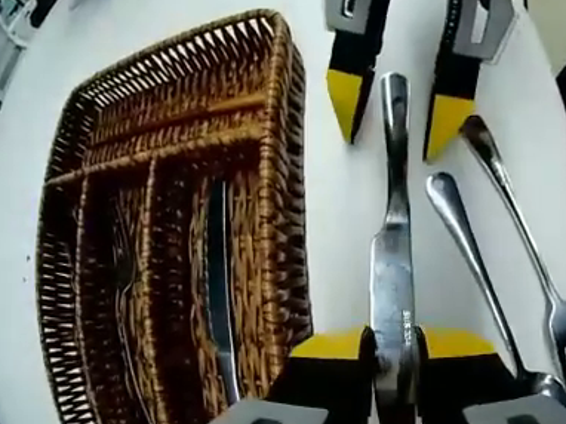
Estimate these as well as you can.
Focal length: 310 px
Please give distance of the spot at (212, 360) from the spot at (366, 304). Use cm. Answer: 11.0 centimeters.
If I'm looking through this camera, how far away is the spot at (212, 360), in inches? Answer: 7.5 inches.
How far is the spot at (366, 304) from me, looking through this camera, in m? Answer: 0.169 meters.
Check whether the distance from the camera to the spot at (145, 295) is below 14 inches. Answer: Yes.
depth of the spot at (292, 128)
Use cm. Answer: 18.8 centimeters.
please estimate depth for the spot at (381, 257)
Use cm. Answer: 14.5 centimeters.
